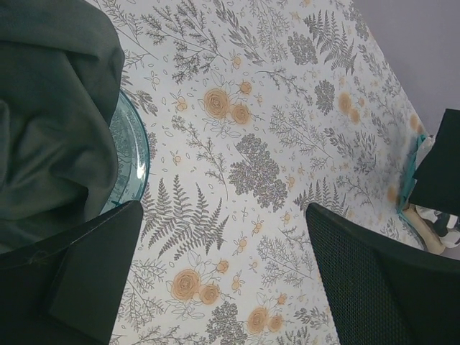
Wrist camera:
(1) How far the fingers are from the heaped t-shirt @ [50, 129], in millimetres? A rough figure will do. Spell it out.
Solution: One hundred fifty-seven millimetres.
